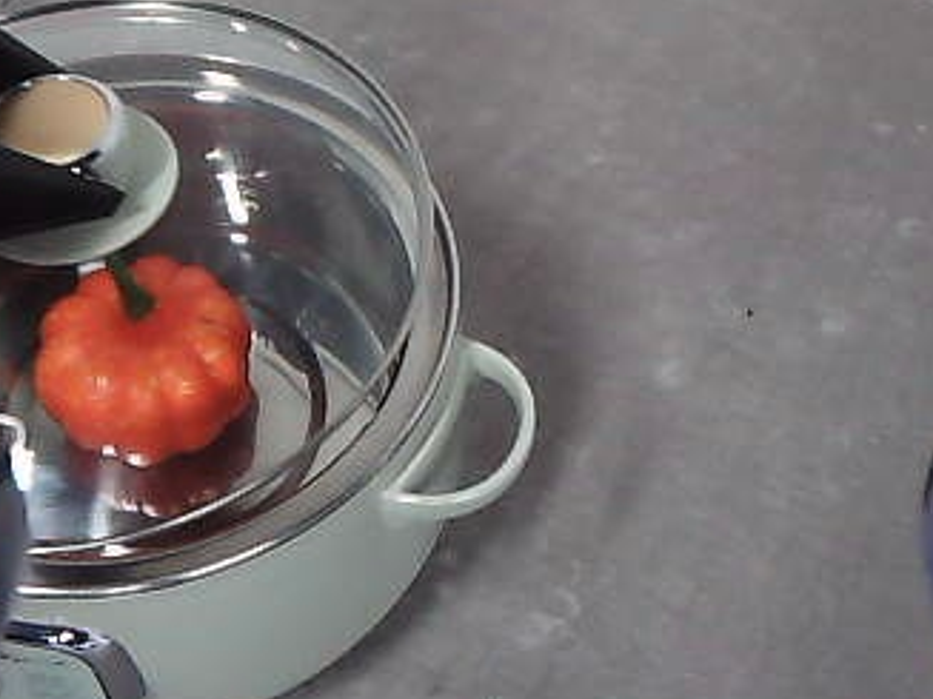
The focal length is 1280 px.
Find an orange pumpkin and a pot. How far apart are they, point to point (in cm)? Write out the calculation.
Orange pumpkin: at (144, 358), depth ≈ 47.5 cm
Pot: at (318, 614), depth ≈ 44.8 cm
Difference across the image ≈ 11.0 cm
Depth difference = 47.5 − 44.8 = 2.7 cm
Straight-line distance = √(difference across the image² + depth difference²) = √(11.0² + 2.7²) = 11.3 cm
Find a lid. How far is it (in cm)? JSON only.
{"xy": [289, 166], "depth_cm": 51.7}
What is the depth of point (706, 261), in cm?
65.5
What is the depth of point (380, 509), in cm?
43.1
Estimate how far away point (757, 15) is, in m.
0.777
